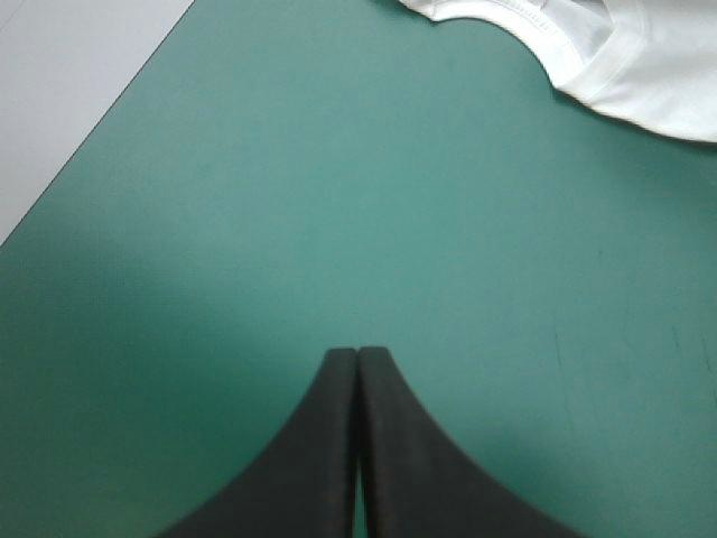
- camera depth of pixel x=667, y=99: 0.38 meters
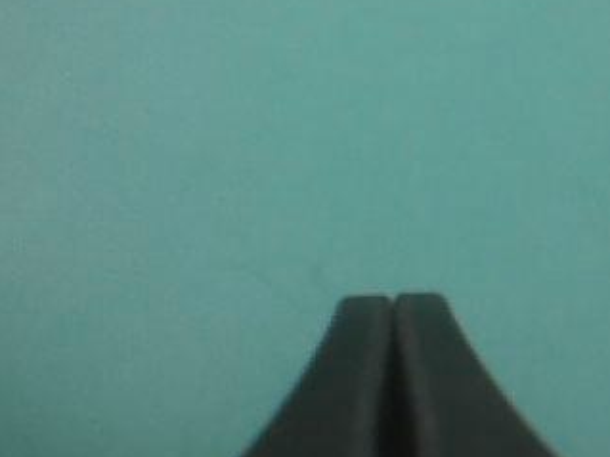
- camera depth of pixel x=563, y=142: 0.18 meters
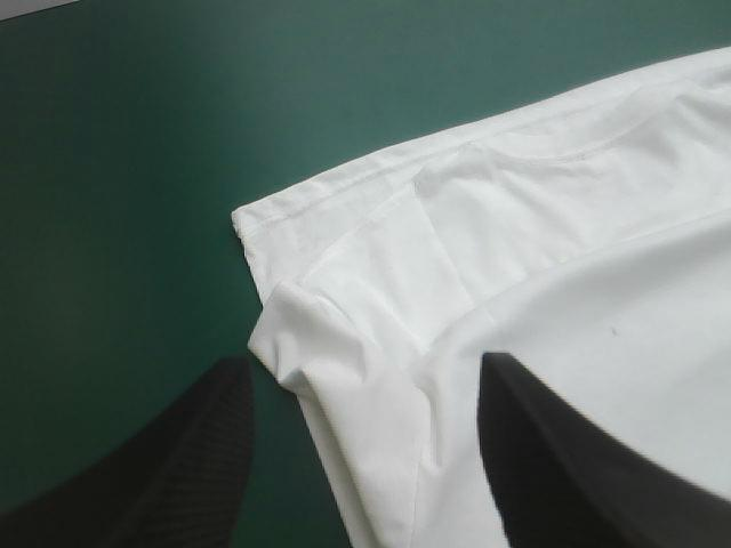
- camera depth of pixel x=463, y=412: 0.35 meters
